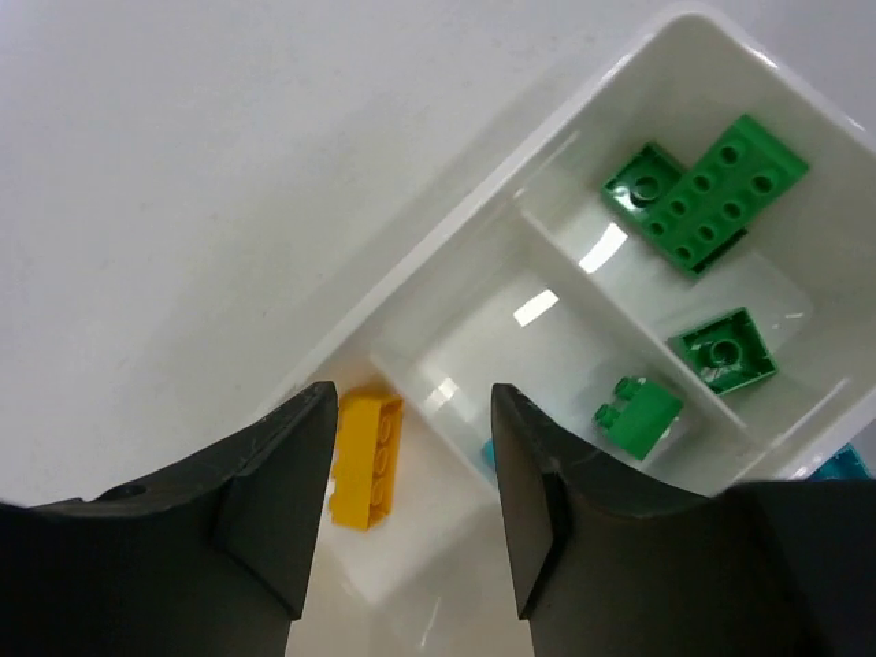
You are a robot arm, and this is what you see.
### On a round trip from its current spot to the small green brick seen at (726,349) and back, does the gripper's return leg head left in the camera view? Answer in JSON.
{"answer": "yes"}

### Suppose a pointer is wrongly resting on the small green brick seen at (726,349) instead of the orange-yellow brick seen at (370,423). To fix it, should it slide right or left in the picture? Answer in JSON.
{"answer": "left"}

